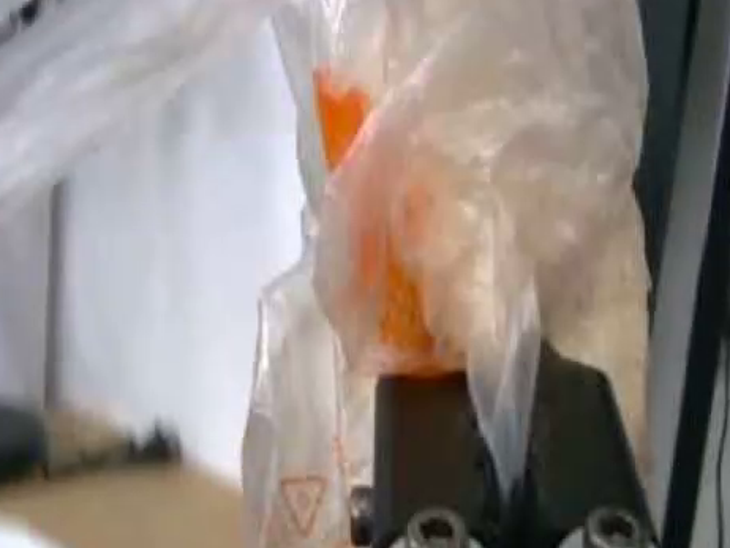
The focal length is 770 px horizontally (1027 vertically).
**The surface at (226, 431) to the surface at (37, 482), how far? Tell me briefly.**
About 177 mm, straight-line.

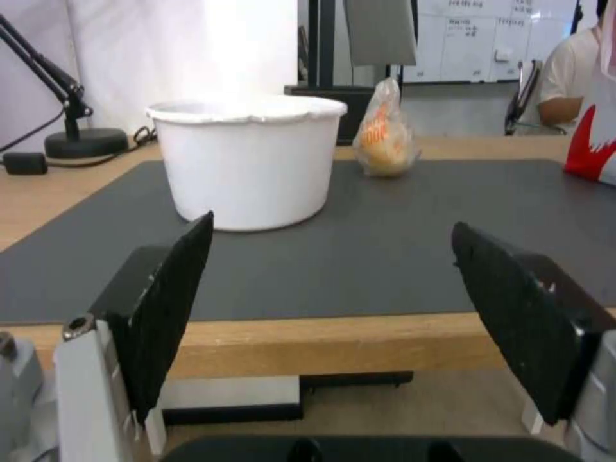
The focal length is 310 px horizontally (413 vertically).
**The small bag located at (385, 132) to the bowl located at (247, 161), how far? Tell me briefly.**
About 241 mm, straight-line.

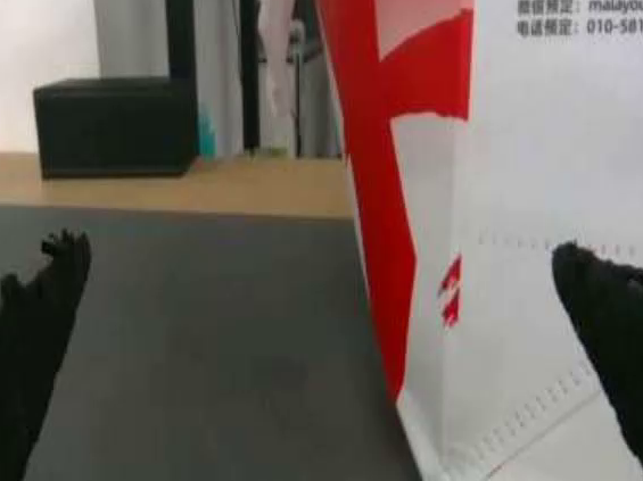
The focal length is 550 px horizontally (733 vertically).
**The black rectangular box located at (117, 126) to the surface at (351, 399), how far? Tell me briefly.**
About 531 mm, straight-line.

